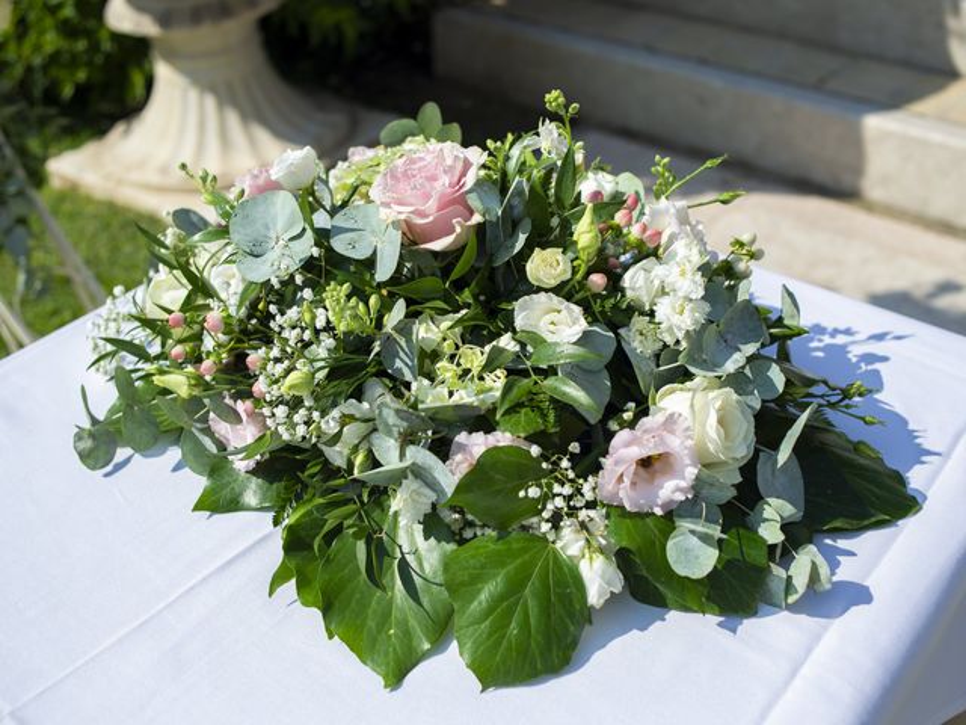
* **measured depth of the point at [264, 576]:** 1023 mm.
* **the white lisianthus flower at pixel [714, 423] distance to camera:** 940 mm.
* **less depth (the point at [929, 396] vs the floral arrangement at pixel [485, 393]):** The floral arrangement at pixel [485, 393].
